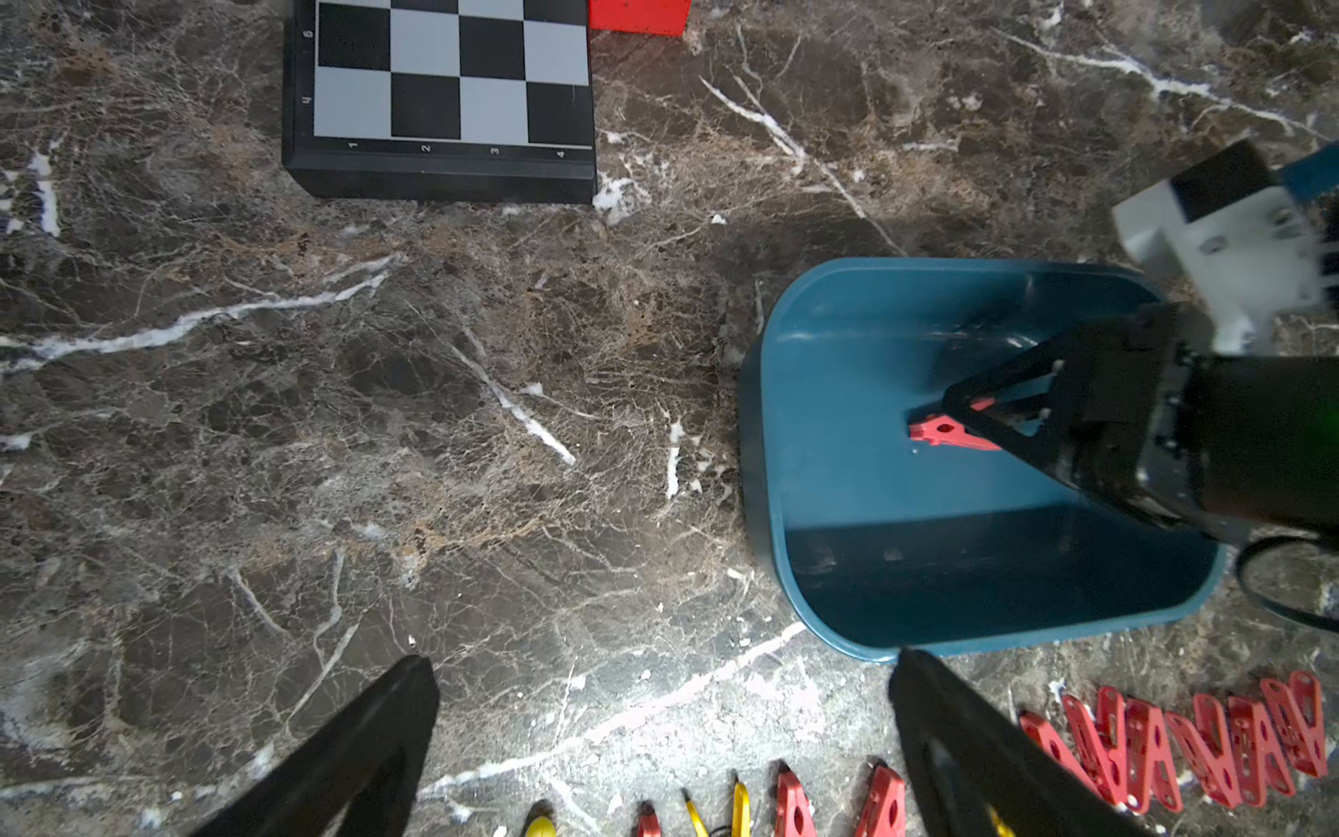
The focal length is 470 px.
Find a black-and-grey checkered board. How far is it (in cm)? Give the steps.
Pixel: (443, 71)
Edges: (315, 73), (588, 73)
Apparent span = 588 - 315 = 273 px
True span ≈ 12.8 cm
Depth = focal length * true span / apparent span = 470 * 12.8 / 273 = 22.0 cm
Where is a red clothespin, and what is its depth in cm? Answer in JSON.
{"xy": [886, 803], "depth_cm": 23.9}
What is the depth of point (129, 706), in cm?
20.0
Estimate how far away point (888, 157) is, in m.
0.306
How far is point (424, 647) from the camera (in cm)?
22.3
